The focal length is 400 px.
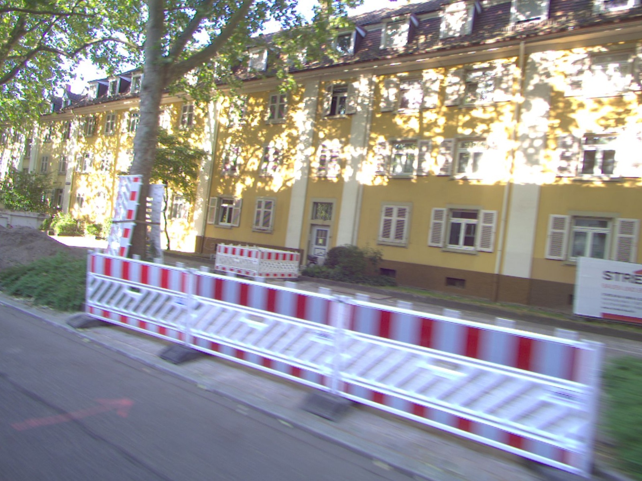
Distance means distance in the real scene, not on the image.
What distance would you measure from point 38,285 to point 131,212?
2.31 m

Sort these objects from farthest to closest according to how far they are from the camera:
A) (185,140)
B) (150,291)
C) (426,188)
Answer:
1. (185,140)
2. (426,188)
3. (150,291)

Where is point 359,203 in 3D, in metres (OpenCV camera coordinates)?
(1.86, -1.68, 18.80)

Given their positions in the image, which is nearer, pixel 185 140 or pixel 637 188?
pixel 637 188

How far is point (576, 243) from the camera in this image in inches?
563

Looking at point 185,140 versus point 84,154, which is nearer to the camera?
point 185,140

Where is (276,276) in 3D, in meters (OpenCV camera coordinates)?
(-1.66, 1.30, 14.87)

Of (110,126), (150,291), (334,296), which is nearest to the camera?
(150,291)

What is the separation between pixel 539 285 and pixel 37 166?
43.3 m

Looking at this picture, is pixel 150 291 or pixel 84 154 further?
pixel 84 154

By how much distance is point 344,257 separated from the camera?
15700mm

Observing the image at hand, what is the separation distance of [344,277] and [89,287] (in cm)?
1059

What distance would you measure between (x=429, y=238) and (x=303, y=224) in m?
6.71

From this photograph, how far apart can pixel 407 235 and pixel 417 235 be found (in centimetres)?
47

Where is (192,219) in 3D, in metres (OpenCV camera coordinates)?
(-8.03, -1.29, 25.28)

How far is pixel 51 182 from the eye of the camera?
36.9 metres

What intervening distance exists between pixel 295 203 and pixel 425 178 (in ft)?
22.5

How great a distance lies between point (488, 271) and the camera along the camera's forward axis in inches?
608

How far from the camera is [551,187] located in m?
14.5

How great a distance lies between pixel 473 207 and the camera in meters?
16.0

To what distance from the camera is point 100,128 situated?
32.1 meters

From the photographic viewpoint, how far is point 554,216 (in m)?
14.3

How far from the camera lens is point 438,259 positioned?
16.6 metres
